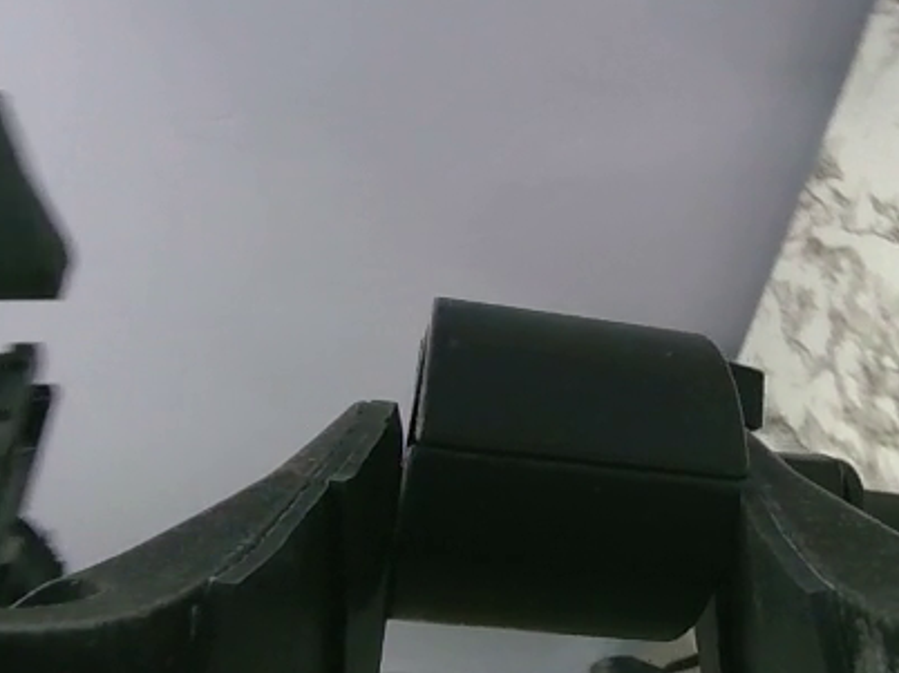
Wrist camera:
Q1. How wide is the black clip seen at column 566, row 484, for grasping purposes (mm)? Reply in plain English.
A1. The width across the black clip seen at column 566, row 484 works out to 38 mm.

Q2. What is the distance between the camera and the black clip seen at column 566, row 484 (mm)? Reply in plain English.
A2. The black clip seen at column 566, row 484 appears at a camera distance of 99 mm.

